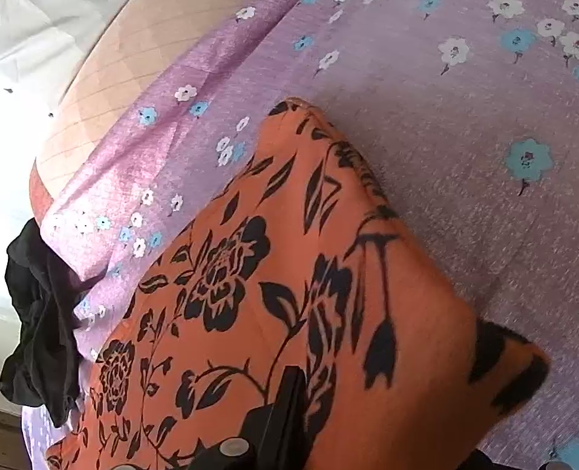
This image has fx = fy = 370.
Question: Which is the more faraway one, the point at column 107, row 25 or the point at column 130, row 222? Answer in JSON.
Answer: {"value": "point at column 107, row 25"}

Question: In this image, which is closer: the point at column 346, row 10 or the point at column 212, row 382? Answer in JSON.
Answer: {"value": "point at column 212, row 382"}

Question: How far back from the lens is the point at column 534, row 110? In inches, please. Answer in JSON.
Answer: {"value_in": 5.3}

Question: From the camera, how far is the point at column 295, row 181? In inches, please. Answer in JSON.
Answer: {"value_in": 7.1}

